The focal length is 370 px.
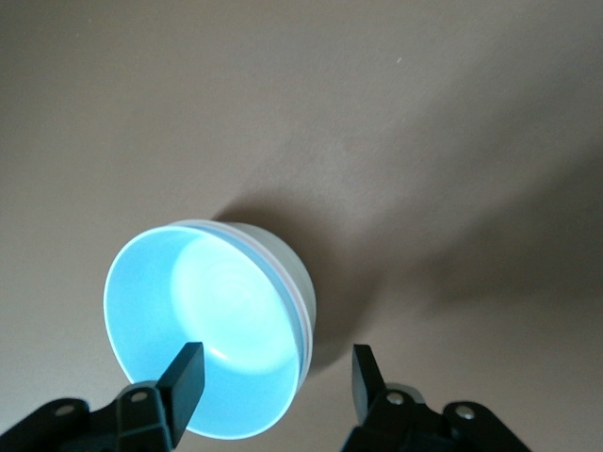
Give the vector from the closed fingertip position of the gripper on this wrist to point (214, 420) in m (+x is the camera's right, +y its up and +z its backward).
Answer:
(-0.039, -0.048, -0.039)

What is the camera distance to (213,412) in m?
0.21

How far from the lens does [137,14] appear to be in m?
0.23

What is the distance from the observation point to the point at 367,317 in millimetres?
218

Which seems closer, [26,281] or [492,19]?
[492,19]

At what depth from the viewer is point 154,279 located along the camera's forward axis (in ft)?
0.73

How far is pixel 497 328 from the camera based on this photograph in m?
0.20

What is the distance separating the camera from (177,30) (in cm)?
22.1

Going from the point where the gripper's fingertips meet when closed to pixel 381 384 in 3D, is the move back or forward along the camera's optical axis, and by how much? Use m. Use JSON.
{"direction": "back", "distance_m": 0.043}

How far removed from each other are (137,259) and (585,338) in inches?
9.40

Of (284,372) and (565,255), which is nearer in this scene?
(565,255)

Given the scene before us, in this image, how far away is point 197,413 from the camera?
0.21 m

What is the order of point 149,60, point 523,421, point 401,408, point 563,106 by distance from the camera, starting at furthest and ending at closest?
point 149,60 → point 523,421 → point 563,106 → point 401,408

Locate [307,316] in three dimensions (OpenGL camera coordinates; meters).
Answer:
(0.002, -0.044, -0.181)

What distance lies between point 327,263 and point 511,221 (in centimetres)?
10.1

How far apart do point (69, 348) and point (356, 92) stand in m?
0.31

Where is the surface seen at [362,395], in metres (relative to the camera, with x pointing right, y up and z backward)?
(0.020, -0.059, -0.127)

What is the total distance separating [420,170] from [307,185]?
0.208ft

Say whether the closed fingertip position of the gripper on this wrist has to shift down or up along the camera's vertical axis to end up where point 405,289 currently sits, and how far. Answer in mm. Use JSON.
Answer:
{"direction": "up", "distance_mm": 24}

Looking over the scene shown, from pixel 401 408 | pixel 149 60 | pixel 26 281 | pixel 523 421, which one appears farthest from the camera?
pixel 26 281

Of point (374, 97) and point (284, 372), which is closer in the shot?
point (374, 97)

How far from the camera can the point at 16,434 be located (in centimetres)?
9.5

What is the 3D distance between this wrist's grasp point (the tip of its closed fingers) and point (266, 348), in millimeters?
66

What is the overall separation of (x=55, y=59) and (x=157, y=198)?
12.4 cm

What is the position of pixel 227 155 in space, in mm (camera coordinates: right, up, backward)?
(-47, 45, -226)

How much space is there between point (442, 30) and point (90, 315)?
31.3cm

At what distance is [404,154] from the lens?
7.61 inches
